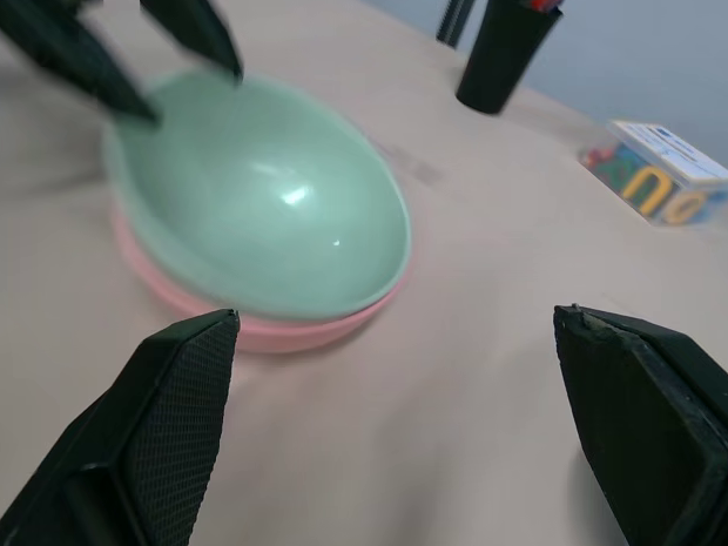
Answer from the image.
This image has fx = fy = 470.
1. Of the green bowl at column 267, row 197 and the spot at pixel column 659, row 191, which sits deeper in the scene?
the spot at pixel column 659, row 191
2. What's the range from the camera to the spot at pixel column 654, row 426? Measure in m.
about 0.066 m
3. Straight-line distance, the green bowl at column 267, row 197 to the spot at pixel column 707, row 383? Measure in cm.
about 23.4 cm
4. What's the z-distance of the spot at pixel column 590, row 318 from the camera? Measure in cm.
about 8.8 cm
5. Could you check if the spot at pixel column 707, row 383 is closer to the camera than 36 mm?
nope
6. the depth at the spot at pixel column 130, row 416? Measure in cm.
about 6.0 cm
